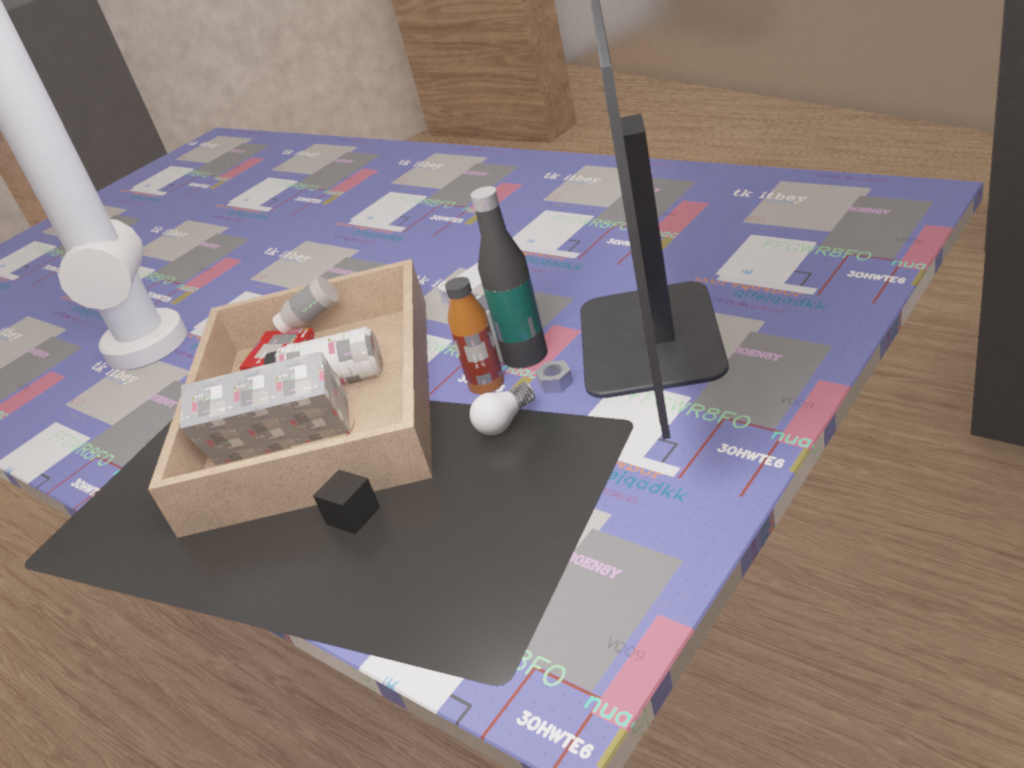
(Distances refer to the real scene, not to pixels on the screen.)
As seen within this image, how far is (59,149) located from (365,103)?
10.256 ft

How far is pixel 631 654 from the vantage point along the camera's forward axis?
0.793 m

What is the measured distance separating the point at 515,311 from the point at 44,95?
693mm

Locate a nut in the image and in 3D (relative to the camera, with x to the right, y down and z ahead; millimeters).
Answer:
(554, 377), at (51, -8, 1111)

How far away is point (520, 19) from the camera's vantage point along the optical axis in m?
3.680

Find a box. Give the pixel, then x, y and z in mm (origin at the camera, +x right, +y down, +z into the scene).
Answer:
(265, 409), at (-283, 29, 1064)

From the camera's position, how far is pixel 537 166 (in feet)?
5.555

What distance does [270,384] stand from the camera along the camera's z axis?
1.077m

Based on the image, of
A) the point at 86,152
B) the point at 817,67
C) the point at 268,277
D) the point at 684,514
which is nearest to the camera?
the point at 684,514

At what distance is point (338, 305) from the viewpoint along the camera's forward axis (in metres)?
1.346

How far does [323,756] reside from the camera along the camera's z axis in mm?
1745

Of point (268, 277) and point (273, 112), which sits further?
point (273, 112)

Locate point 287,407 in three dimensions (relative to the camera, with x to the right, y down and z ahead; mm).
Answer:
(-258, 27, 1068)

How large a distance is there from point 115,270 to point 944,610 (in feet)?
5.003

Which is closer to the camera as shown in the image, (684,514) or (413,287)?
(684,514)

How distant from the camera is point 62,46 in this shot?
10.342 feet

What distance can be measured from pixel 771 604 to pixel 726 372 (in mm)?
886

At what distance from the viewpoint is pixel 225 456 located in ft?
3.713

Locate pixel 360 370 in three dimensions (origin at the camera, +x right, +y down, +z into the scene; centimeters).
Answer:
(-19.5, -1.7, 119.2)
